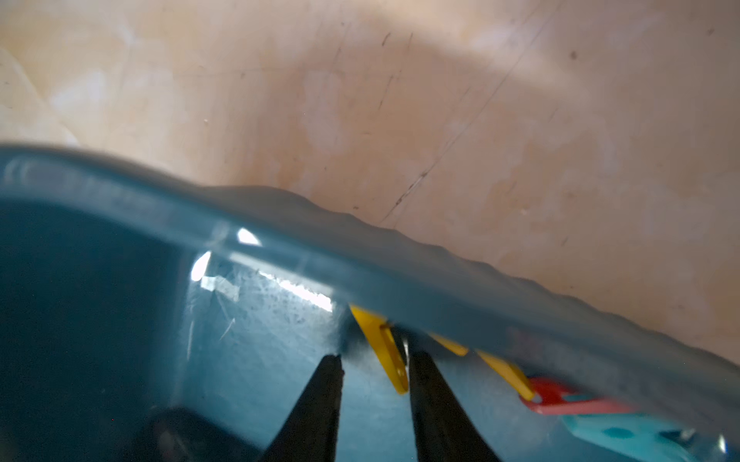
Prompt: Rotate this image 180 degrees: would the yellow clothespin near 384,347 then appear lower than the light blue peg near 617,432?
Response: Yes

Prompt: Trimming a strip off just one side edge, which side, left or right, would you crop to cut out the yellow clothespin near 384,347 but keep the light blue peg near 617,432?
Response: Left

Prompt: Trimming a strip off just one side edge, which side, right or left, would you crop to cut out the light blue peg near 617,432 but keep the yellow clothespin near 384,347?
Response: Right

